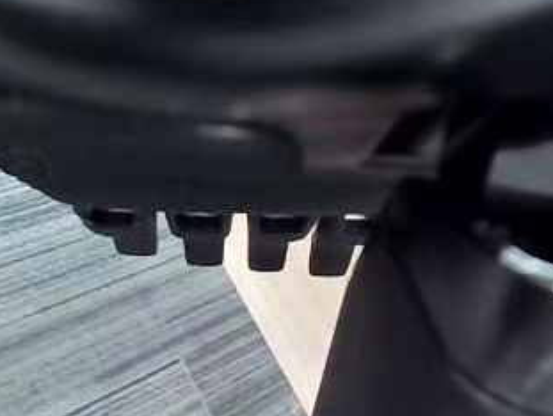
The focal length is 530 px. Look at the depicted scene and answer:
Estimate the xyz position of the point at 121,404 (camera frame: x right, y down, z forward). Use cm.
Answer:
(-17.3, 21.7, 55.1)

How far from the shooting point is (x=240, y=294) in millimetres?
676

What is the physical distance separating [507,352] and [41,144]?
1.80 inches

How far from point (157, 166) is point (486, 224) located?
0.032 metres

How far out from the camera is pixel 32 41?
0.042 meters

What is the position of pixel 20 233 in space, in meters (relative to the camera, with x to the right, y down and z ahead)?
(-0.289, 0.029, 0.588)

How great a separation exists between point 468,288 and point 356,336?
0.055 feet

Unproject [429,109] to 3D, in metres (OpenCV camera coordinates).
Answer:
(0.012, -0.008, 0.046)

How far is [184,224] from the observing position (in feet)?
0.349

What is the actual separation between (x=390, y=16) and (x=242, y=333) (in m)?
0.639

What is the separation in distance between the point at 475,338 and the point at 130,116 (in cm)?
3.4

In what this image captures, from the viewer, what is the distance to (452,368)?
0.141 feet

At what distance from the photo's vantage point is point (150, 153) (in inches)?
2.06

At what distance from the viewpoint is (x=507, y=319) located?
41 mm

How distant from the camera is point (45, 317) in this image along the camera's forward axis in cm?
55.8

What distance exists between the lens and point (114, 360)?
1.869ft

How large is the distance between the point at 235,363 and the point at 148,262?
166mm

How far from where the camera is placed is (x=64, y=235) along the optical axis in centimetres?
61.0
